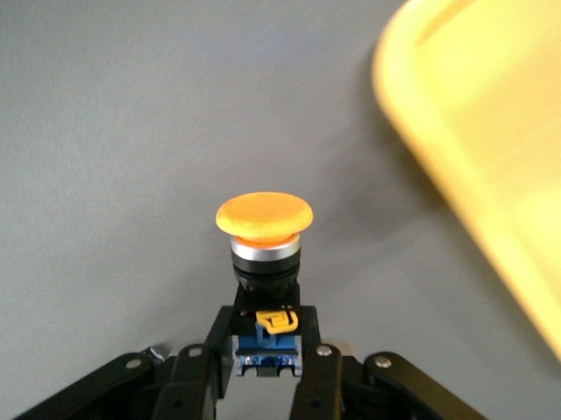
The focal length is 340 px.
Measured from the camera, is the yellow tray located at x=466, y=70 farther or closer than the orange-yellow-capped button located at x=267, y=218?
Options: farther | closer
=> farther
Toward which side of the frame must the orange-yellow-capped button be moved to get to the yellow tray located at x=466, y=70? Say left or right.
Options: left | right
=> right
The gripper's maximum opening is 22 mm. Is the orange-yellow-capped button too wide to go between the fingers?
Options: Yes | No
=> Yes
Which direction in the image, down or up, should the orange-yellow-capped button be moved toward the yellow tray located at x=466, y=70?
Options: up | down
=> up
